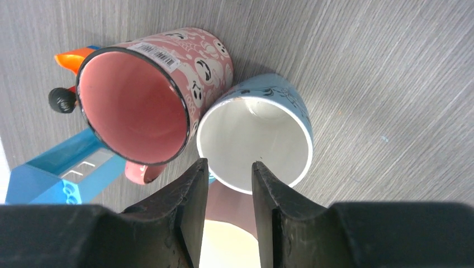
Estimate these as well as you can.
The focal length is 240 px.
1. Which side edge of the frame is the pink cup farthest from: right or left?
right
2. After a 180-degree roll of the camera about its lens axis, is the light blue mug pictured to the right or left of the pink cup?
left
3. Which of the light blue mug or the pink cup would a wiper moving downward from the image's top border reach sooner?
the pink cup
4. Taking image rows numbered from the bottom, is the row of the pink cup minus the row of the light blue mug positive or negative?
positive
